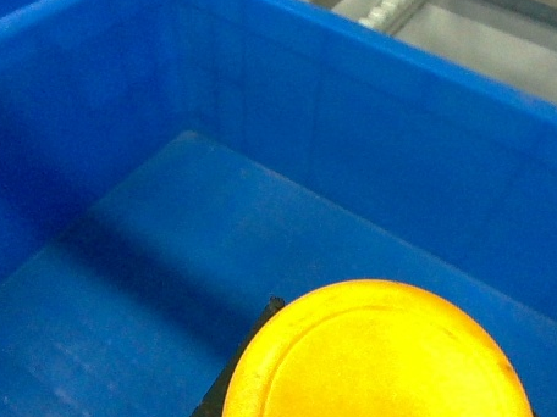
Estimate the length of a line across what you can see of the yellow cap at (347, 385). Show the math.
Real size ≈ 3.8 cm
Edges: (230, 385), (522, 385)
Size in the image = 522 − 230 = 292 px
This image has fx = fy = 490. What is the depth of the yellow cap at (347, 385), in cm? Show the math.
Distance from the camera = focal length × real size ÷ size in the image = 490 × 3.8 ÷ 292 = 6.4 cm
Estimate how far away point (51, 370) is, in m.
0.317
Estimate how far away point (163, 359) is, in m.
0.331
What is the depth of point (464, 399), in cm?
6.1
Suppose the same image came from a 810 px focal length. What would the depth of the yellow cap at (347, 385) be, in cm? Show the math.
Distance from the camera = focal length × real size ÷ size in the image = 810 × 3.8 ÷ 292 = 10.5 cm
